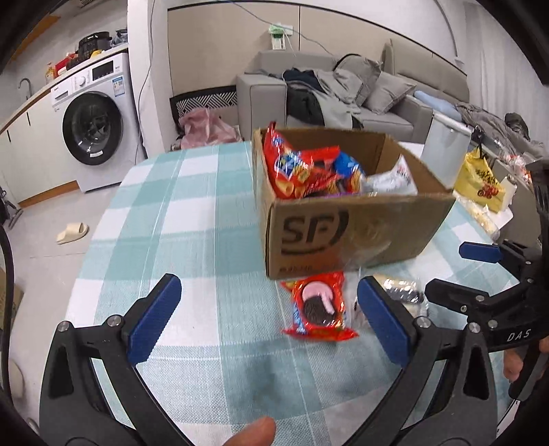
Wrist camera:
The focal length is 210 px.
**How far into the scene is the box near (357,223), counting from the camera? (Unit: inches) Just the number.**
8.0

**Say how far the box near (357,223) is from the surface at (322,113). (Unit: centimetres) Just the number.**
120.9

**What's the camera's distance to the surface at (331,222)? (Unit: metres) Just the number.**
0.199

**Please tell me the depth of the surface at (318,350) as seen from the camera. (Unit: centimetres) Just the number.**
20.1

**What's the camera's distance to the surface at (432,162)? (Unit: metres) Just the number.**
0.607

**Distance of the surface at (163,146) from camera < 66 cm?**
No

